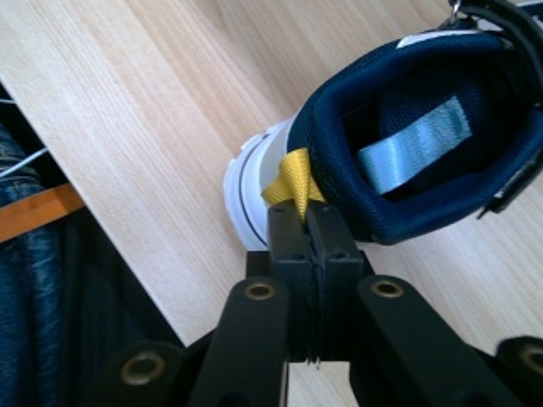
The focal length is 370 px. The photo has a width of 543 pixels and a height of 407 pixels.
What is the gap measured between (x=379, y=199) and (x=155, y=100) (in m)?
0.16

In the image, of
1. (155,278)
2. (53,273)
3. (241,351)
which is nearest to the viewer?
(241,351)

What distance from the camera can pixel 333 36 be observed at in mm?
222

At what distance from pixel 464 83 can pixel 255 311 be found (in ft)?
0.26

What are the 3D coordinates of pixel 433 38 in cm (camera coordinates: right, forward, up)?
(4.0, 9.0, 4.1)

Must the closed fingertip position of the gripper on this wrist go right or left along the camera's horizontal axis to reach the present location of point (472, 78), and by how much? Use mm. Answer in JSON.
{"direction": "right", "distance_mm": 44}

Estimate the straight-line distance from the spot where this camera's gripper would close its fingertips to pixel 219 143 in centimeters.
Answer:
11.3

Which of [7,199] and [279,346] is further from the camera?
[7,199]

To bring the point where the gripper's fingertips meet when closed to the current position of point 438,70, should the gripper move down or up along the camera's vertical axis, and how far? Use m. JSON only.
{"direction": "up", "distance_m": 0.042}

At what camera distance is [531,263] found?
220 mm

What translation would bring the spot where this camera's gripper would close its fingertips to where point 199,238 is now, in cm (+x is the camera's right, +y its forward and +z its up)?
(-4.8, 9.2, -1.3)

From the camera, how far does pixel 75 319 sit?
244mm

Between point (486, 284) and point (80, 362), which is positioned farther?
point (80, 362)

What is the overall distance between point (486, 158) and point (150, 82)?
177mm

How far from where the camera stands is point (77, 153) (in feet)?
0.67

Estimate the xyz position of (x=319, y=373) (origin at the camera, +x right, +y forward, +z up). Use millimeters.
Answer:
(27, 202, -94)

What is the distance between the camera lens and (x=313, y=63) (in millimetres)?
219

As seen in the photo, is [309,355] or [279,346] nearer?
[279,346]

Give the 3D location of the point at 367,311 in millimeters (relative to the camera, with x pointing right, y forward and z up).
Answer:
(17, 65, -19)

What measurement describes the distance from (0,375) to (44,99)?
151mm

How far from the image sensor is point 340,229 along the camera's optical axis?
0.292ft

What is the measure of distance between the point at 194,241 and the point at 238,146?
0.06 meters

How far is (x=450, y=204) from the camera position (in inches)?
3.59

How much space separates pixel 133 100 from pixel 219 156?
0.06 metres

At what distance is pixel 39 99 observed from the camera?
204 mm

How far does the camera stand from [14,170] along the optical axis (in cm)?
22.8

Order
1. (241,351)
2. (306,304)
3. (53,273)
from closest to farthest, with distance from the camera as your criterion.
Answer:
(241,351), (306,304), (53,273)
